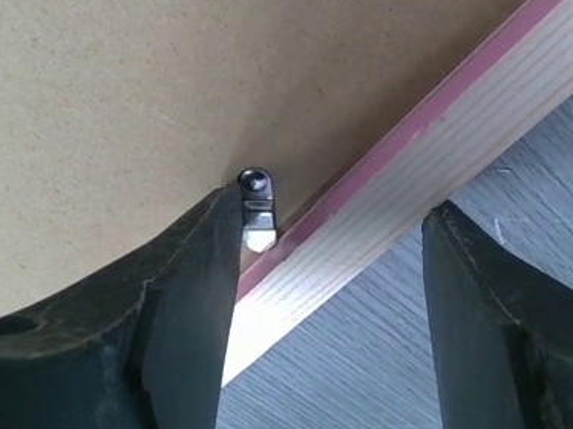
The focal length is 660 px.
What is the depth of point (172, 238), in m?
0.111
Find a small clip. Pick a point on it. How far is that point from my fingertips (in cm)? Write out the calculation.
Where the fingertips would meet: pixel (330, 206), depth ≈ 14.9 cm
Small clip: pixel (258, 198), depth ≈ 15.4 cm
Forward = object depth − fingertip depth = 15.4 − 14.9 = 0.5 cm
Right of the fingertips ≈ -1.7 cm
Down from the fingertips ≈ -0.1 cm
Straight-line distance = √(forward² + right² + down²) = √(0.5² + (-1.7)² + (-0.1)²) = 1.8 cm
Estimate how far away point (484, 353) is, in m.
0.083
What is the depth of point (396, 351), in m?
0.193
